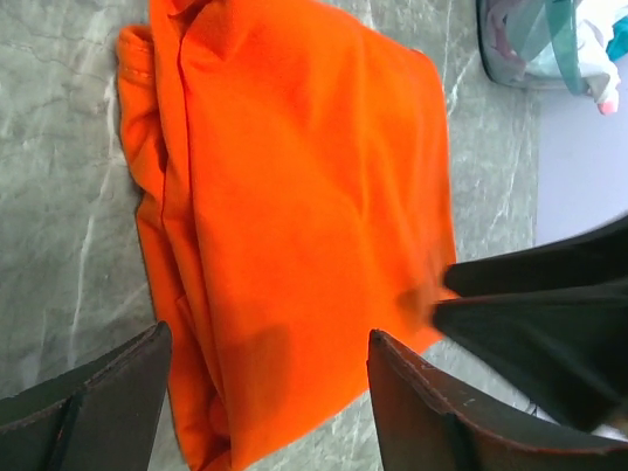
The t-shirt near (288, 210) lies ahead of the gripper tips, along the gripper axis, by 0.060 m.
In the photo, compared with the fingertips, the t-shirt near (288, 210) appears higher.
